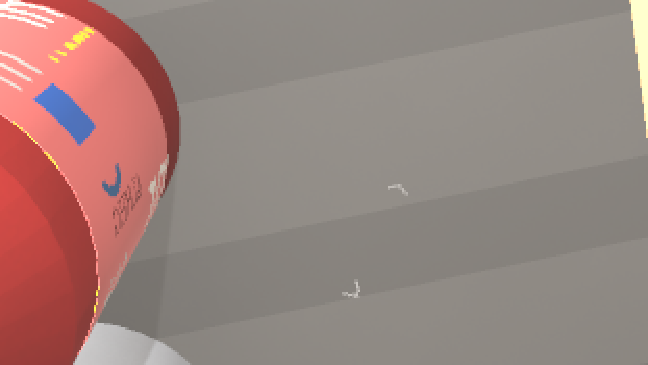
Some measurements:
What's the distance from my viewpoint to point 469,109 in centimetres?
19.6 cm
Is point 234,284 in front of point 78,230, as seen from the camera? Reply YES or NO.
NO
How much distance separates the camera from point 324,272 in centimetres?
20.9 cm
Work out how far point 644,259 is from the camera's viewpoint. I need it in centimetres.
20.6 cm
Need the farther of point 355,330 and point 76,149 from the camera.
point 355,330
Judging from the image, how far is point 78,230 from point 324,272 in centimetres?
8.5 cm
